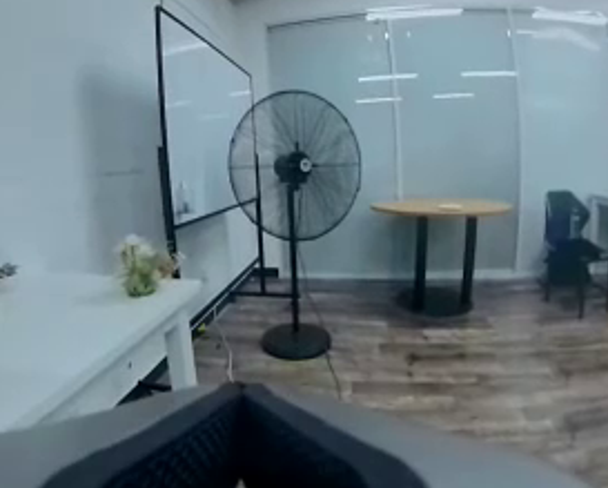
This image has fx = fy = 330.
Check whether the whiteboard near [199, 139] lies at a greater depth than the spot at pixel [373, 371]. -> No.
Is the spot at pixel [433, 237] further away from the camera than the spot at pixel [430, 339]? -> Yes.
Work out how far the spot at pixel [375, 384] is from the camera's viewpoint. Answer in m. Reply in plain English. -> From the lens, the spot at pixel [375, 384] is about 1.58 m away.
